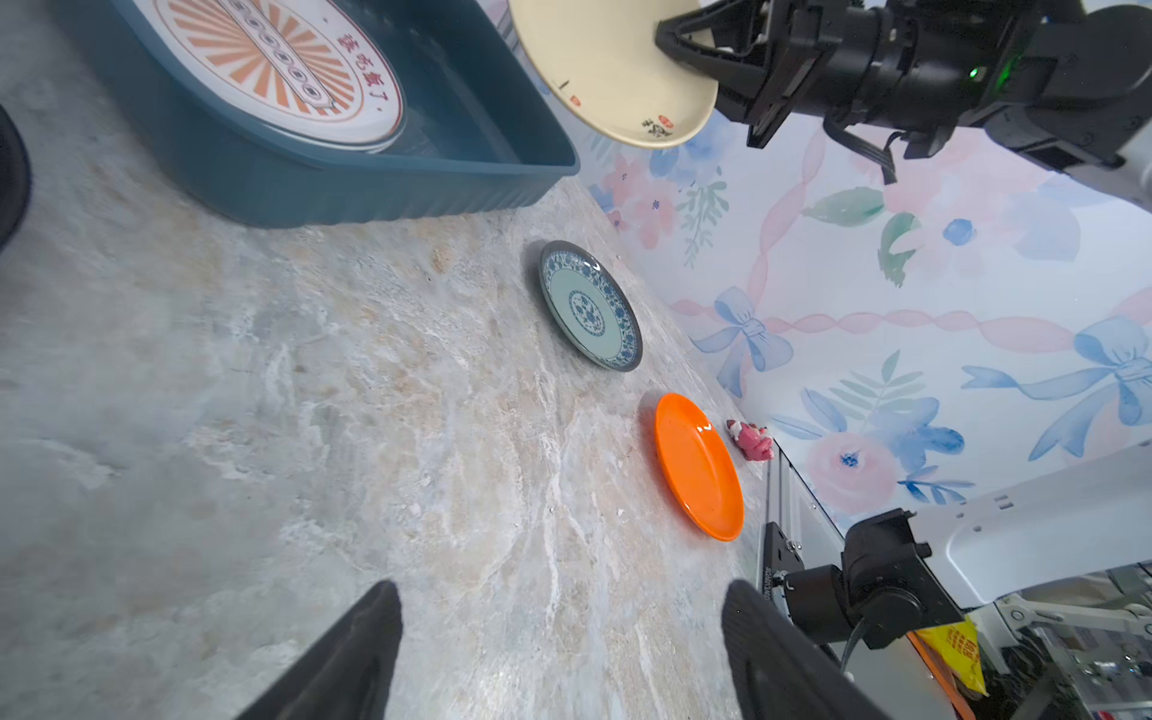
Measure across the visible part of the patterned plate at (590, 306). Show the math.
Actual size: about 14.9 cm
Edges: (547, 245), (632, 369)
Size in the image = sqrt((632 - 547)^2 + (369 - 245)^2) = 150 px
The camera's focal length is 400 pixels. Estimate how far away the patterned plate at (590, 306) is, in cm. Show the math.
Depth = focal length * actual size / size in the image = 400 * 14.9 / 150 = 39.7 cm
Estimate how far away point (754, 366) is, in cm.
65.5
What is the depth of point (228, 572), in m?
0.153
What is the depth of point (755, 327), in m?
0.633
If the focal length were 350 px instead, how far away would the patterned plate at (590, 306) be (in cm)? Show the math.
Depth = focal length * actual size / size in the image = 350 * 14.9 / 150 = 34.8 cm
